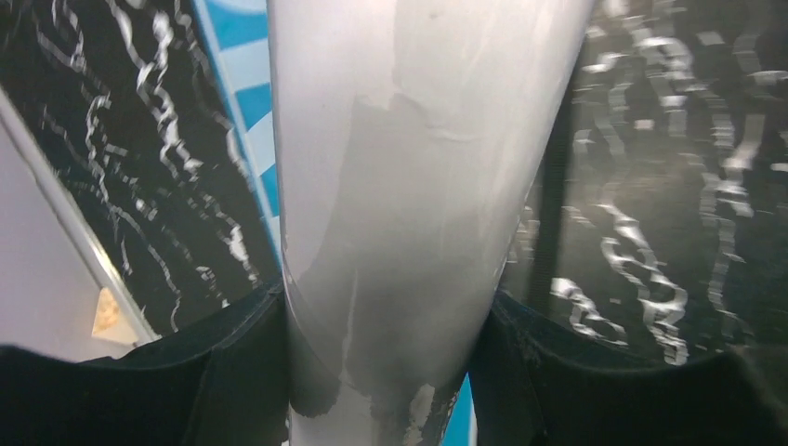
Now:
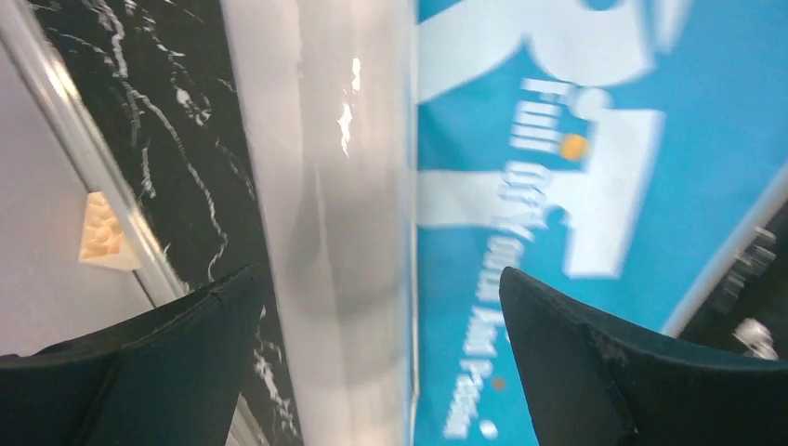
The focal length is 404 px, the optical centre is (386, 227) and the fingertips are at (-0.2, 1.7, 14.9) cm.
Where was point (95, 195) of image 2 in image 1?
[104, 290]
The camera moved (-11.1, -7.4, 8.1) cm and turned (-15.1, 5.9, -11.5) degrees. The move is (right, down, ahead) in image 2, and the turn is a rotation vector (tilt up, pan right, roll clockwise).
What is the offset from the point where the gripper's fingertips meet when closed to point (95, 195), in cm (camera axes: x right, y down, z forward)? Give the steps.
Match in image 1: (104, 290)
Lens distortion: small
Without the rotation = (104, 290) rotated by (15.1, -5.9, 11.5) degrees = (36, 117)
Disparity in y = 117 - 195 = -78 px
Pixels from centre = 117 - 227 = -110 px
Depth = (focal length * move down - pixels from centre * move ahead) / disparity = (404 * (-7.4) - (-110) * 8.1) / (-78) = (-2989.6 - (-891)) / (-78) = -2098.6 / (-78) = 26.9 cm
Right of the camera: about -19.6 cm
Down from the camera: about -2.2 cm
Offset = (right, down, depth) - fingertips = (-19.6, -2.2, 26.9) - (-0.2, 1.7, 14.9) = (-19.4, -3.9, 12.0) cm
If I closed now, would that point be between the fingertips? no
